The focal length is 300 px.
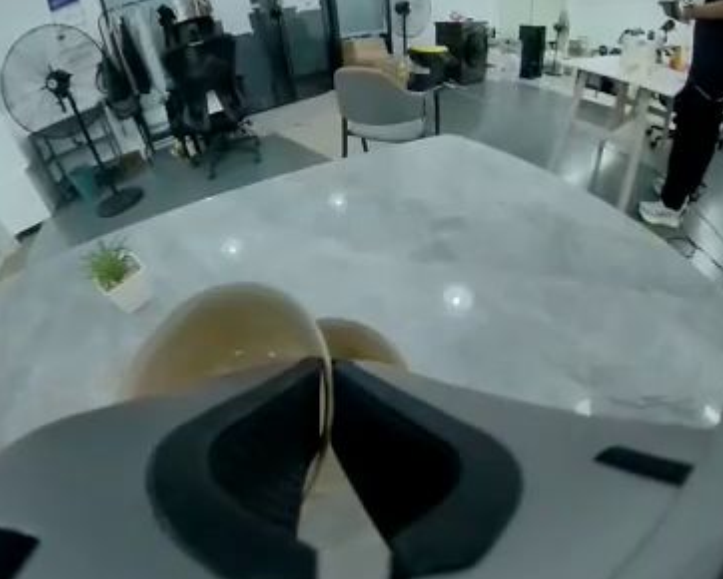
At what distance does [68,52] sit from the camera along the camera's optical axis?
1330 mm

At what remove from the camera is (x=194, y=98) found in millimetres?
1584

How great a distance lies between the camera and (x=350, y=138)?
88.46 inches

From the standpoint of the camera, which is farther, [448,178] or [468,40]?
[468,40]

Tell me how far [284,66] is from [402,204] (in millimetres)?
3652

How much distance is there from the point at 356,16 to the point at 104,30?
9.925ft

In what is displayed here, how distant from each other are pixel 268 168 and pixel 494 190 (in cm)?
199.0

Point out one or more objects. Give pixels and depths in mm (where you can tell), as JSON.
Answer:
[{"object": "grey chair", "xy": [380, 106], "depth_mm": 1120}, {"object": "person", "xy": [718, 36]}, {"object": "standing fan", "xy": [50, 76]}, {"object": "held bowl", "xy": [216, 324]}]

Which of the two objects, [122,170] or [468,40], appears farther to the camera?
[468,40]

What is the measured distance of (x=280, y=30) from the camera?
99.90 inches

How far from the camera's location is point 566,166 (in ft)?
6.228

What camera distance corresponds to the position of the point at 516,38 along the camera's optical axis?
421.0cm

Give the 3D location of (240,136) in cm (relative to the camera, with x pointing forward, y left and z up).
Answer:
(237.2, 111.0, 138.6)

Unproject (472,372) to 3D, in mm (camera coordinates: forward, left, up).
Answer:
(253, -92, -71)

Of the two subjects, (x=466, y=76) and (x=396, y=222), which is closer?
(x=396, y=222)

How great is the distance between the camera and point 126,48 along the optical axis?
157.6 centimetres

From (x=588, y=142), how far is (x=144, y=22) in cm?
408.6

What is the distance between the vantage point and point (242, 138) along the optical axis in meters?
2.319
